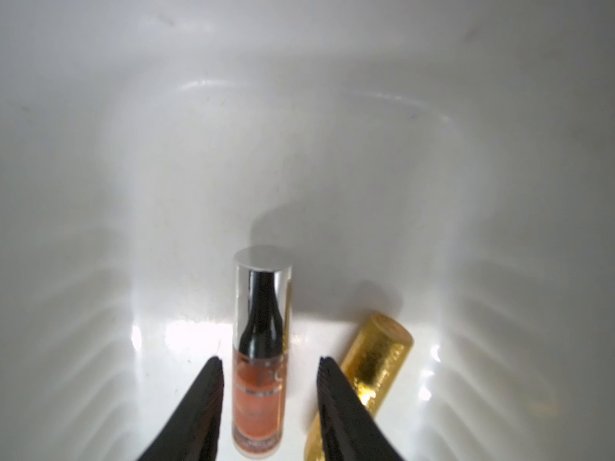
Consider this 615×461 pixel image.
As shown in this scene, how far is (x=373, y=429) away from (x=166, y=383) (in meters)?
0.100

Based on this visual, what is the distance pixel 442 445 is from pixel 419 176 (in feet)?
0.374

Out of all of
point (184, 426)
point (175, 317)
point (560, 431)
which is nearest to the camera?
point (184, 426)

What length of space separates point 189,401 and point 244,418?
32 mm

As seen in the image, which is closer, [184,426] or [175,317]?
[184,426]

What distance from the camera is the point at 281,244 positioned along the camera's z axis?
0.104 metres

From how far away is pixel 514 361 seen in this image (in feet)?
0.331

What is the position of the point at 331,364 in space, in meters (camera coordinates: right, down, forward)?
(0.007, 0.042, 0.091)

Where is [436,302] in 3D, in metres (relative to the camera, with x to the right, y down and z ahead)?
(0.054, 0.028, 0.119)

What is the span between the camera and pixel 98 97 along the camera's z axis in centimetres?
6.5

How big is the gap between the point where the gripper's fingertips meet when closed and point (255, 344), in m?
0.017

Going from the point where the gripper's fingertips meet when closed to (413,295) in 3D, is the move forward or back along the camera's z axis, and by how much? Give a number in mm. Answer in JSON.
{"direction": "forward", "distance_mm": 22}

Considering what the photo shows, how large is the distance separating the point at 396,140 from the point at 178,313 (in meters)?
0.108

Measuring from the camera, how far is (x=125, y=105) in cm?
7.5

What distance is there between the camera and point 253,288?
0.084m

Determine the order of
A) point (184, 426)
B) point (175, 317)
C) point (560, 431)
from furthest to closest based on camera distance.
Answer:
point (175, 317) → point (560, 431) → point (184, 426)

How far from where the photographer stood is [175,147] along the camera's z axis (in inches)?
3.37

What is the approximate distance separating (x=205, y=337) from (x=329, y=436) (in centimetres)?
6.1

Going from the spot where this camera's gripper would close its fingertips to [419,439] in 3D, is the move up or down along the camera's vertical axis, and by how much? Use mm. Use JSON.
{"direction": "down", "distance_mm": 45}

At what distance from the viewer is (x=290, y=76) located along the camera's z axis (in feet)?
0.274

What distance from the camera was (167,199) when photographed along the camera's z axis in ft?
0.299

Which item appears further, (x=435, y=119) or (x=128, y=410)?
(x=128, y=410)

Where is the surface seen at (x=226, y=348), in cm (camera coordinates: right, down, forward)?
(-3.7, 5.0, 11.4)

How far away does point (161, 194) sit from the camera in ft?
0.295

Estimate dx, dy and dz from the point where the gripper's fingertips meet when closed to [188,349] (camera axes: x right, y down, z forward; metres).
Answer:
(-0.042, 0.001, 0.017)

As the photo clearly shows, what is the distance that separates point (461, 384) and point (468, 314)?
3.0cm
